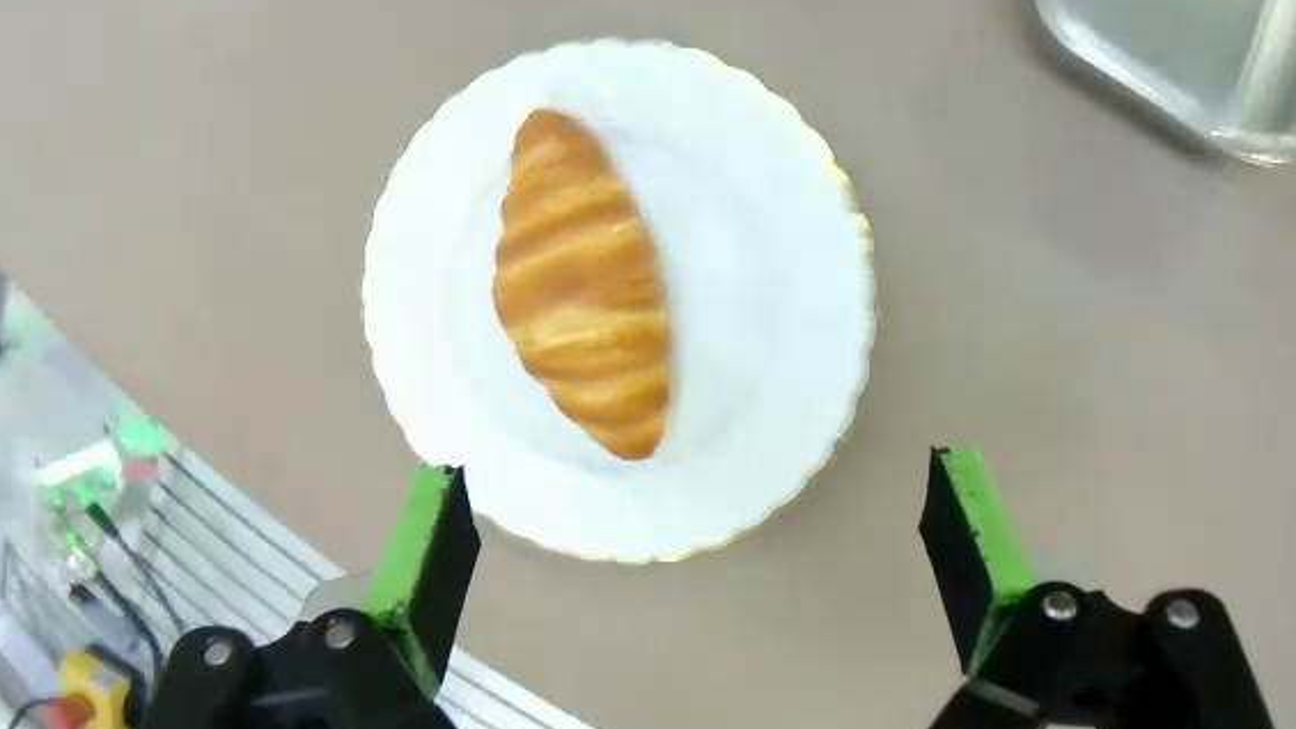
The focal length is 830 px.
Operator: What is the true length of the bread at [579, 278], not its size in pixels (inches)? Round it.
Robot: approximately 5 in
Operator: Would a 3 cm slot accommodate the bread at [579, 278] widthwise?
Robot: no
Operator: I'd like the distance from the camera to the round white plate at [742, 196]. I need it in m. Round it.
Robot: approximately 0.33 m
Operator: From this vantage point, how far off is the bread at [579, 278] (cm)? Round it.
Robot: approximately 31 cm
